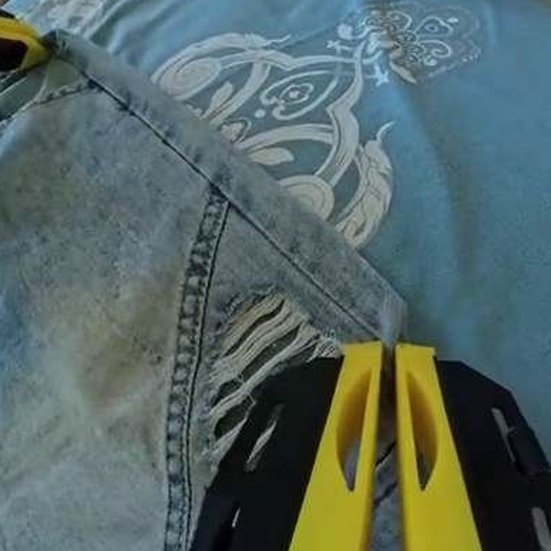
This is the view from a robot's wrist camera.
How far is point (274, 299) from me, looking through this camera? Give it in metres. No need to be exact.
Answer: approx. 0.22 metres
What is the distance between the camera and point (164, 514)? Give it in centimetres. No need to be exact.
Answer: approx. 19 centimetres
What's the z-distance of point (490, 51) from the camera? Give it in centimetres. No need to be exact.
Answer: approx. 29 centimetres
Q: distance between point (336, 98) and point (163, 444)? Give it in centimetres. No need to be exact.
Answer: approx. 26 centimetres
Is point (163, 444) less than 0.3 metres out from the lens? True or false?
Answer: true
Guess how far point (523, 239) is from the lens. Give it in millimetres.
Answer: approx. 214 millimetres
